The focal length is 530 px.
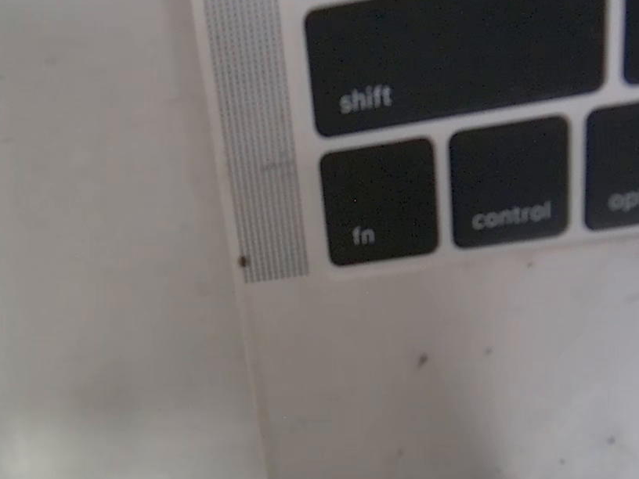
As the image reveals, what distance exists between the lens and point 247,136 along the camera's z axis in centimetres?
7.8

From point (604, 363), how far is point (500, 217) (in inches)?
1.08

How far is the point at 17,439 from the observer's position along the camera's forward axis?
9.0 centimetres

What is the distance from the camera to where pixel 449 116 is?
7.8 cm

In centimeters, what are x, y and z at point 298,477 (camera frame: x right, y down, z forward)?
(-0.4, 3.9, 8.9)

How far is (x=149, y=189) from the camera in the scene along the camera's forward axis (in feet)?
0.271

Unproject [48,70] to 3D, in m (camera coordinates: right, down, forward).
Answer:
(-0.042, -0.024, 0.079)

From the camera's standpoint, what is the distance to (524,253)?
3.22 inches

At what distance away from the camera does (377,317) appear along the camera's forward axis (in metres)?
0.083

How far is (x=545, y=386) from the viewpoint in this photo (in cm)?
8.6

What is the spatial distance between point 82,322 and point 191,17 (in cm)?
5.0

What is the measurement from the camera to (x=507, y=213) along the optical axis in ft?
0.264

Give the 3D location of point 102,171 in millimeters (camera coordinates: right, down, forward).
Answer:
(-35, -10, 82)

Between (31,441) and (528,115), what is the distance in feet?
0.318

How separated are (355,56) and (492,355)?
0.047m

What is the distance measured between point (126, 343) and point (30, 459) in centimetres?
3.1

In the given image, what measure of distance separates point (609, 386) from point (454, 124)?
0.148ft

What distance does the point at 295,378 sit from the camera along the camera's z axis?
0.085 metres
